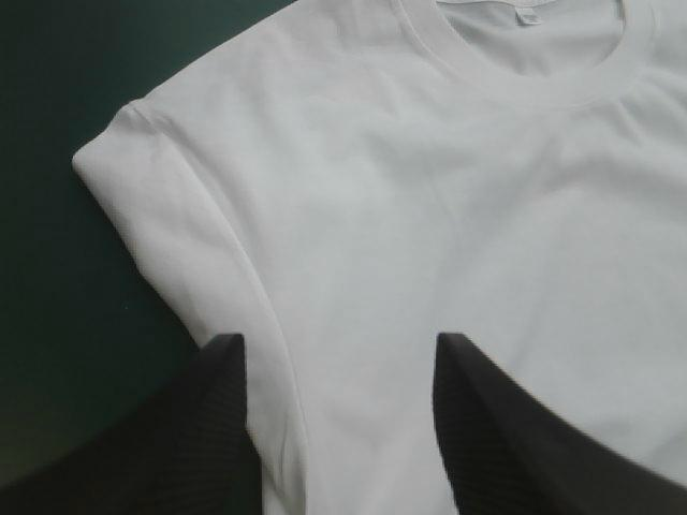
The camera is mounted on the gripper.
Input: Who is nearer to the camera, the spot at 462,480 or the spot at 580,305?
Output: The spot at 462,480
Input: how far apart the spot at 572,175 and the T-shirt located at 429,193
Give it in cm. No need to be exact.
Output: 9 cm
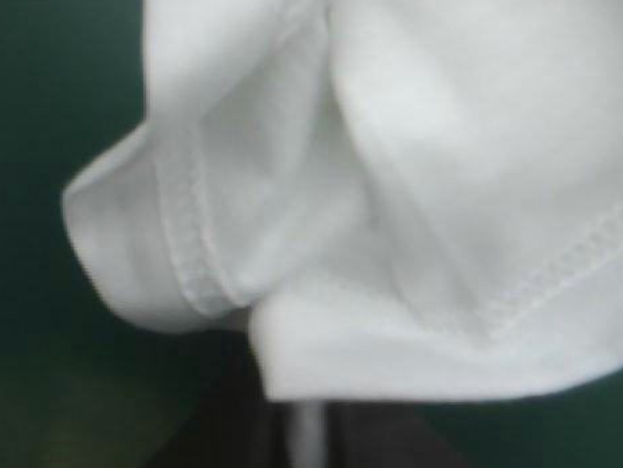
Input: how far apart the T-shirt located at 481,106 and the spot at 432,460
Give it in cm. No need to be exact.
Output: 7 cm
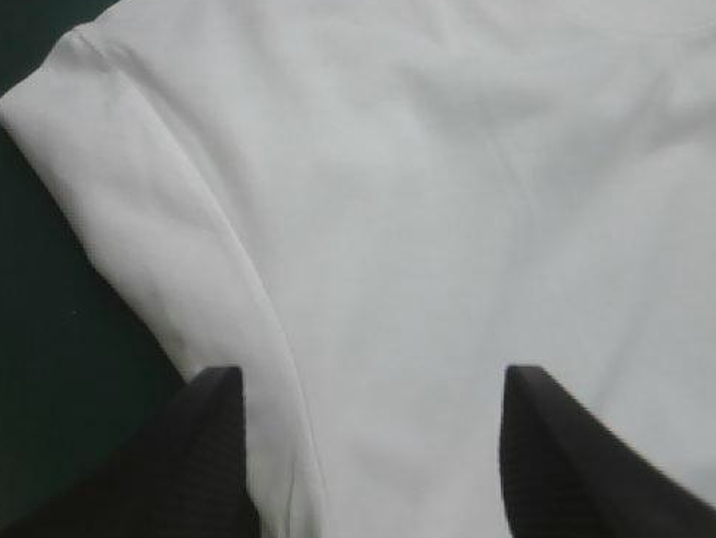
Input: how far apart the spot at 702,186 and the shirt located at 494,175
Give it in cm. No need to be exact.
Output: 9 cm
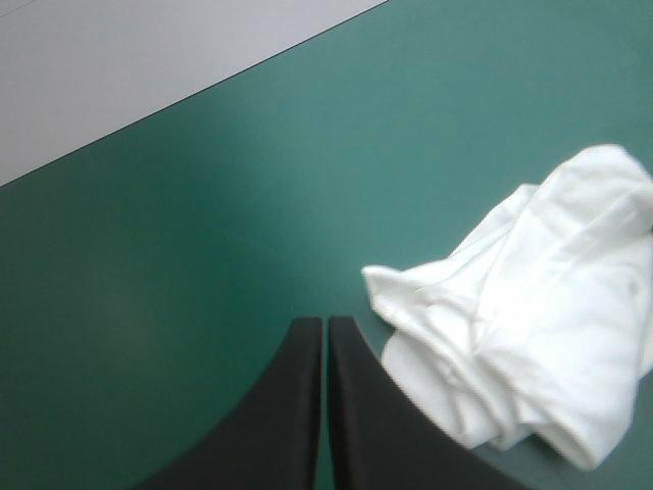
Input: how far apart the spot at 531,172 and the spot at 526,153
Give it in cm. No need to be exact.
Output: 2 cm
